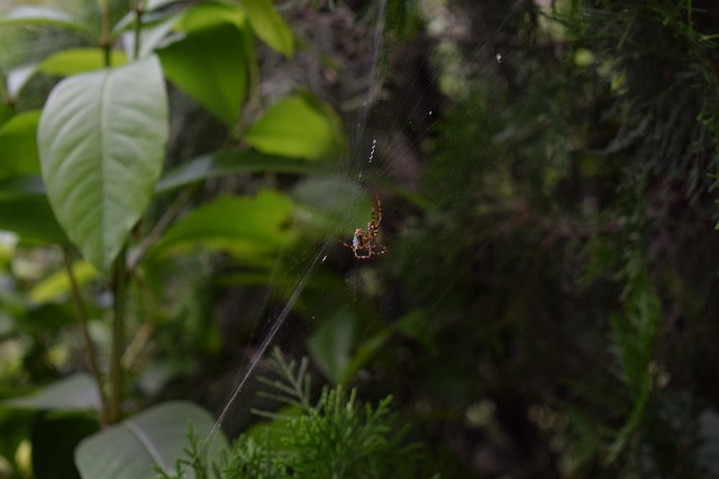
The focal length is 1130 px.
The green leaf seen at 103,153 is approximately 6.3 centimeters in width.
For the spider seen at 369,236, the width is 1.7 centimeters.
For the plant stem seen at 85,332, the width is 0.4 centimeters.
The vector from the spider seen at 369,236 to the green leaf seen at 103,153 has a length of 14.1 centimeters.
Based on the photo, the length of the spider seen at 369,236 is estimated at 3.1 centimeters.
